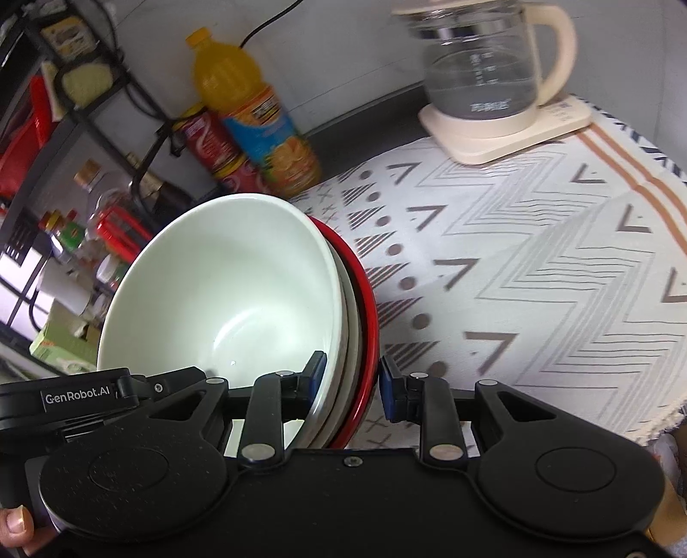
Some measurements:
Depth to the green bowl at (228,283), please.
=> Around 19.5 centimeters.
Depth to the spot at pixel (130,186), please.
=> Around 29.9 centimeters.
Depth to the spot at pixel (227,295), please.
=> Around 19.8 centimeters.
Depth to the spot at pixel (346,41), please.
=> Around 36.3 centimeters.
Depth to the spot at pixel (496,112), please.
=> Around 29.2 centimeters.
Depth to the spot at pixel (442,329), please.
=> Around 26.3 centimeters.
